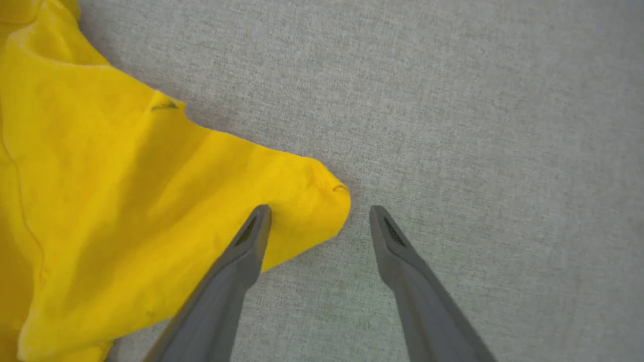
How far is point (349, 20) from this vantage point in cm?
12.9

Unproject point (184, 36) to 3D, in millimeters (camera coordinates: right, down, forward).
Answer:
(-70, -82, 122)

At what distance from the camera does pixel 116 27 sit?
12.1cm

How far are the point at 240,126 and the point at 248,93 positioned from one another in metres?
0.017

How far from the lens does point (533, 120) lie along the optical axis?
0.133m

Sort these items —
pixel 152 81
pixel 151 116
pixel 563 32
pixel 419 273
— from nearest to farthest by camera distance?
pixel 419 273, pixel 151 116, pixel 152 81, pixel 563 32

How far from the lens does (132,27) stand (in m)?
0.121

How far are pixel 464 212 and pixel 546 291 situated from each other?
0.065 metres

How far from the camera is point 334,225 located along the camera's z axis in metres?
0.119

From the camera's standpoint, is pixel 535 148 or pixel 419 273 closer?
pixel 419 273

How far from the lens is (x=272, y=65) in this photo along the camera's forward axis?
12.4cm

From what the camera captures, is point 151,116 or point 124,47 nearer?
point 151,116

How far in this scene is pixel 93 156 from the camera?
108 millimetres

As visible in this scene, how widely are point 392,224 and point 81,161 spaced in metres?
0.140

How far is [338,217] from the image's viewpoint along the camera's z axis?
0.389ft

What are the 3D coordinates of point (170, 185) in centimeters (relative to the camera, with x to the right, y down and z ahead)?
(-6.8, -0.6, 11.0)

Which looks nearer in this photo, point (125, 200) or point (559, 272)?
point (125, 200)

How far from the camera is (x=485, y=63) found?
13.3 centimetres

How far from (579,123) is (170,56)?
0.226 metres

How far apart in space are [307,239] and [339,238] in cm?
1.6

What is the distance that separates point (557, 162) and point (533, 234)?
0.141 feet

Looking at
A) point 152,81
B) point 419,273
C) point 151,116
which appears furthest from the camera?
point 152,81

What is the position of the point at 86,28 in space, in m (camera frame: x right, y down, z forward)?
(-0.122, -0.088, 0.120)
